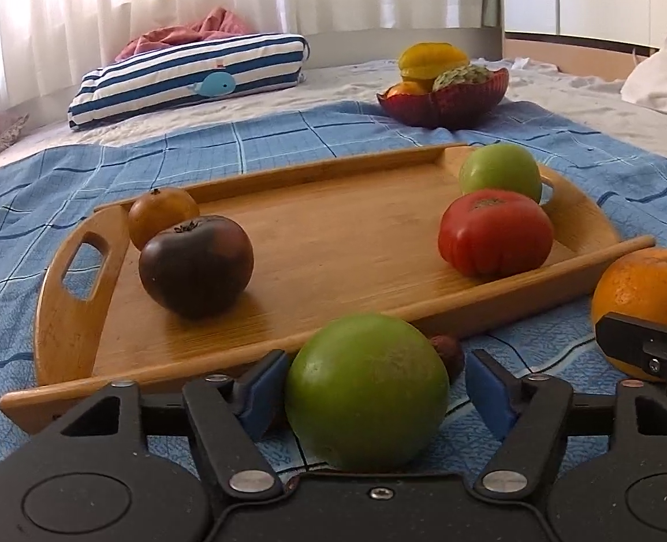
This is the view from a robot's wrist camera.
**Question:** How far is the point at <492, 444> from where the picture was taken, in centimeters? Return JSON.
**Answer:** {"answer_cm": 14.7}

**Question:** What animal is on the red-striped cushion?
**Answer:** The cushion's stripes are blue and white, not red, and it has a whale on it.

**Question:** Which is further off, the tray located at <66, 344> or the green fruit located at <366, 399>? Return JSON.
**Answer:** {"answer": "tray"}

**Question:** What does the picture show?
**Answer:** A black gripper is around a round green fruit on a bed, with more produce on a wooden tray and in a bowl behind it.

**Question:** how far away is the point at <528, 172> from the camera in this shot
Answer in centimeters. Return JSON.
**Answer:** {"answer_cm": 25.7}

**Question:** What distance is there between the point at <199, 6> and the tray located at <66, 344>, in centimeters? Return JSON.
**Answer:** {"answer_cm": 164.3}

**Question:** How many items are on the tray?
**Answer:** Four items.

